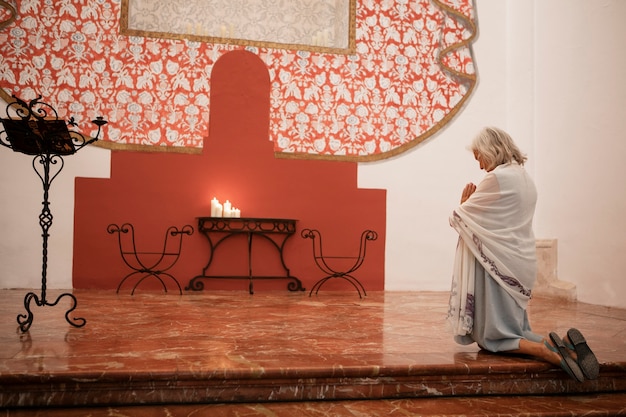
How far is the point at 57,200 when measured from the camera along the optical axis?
18.2ft

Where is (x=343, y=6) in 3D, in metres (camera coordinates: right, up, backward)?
(0.35, 2.34, -6.33)

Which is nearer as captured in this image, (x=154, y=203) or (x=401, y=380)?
(x=401, y=380)

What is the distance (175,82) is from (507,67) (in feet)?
12.8

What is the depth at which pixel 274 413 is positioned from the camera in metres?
2.28

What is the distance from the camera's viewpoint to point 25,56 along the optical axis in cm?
557

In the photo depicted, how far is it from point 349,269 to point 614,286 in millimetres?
2587

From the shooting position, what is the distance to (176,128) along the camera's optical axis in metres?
5.84

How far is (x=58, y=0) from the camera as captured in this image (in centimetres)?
568

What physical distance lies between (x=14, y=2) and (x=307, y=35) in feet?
10.1

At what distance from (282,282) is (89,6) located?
3.55 m

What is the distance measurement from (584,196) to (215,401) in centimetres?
441

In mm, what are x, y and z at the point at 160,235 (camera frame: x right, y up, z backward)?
(-1599, -283, -5723)

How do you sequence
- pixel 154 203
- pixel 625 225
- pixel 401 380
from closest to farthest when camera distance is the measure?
pixel 401 380 → pixel 625 225 → pixel 154 203

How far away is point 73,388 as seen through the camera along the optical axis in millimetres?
2256

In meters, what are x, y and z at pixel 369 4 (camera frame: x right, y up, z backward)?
(0.65, 2.36, -6.32)

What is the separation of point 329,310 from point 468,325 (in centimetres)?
170

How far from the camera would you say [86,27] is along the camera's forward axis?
225 inches

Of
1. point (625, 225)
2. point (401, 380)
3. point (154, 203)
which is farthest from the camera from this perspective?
point (154, 203)

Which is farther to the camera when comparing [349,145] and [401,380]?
[349,145]

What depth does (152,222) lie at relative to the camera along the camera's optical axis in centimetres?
573

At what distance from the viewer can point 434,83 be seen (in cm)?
639

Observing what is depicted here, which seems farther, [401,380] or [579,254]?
[579,254]
